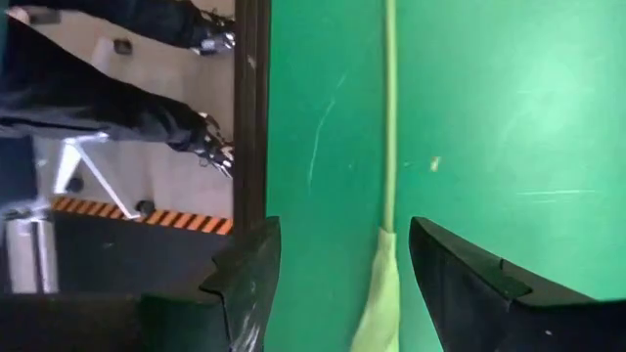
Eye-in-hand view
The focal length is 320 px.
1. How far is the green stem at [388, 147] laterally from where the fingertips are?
Just about 2.2 centimetres to the right.
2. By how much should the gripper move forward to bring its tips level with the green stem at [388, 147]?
About 4.5 centimetres along the axis.
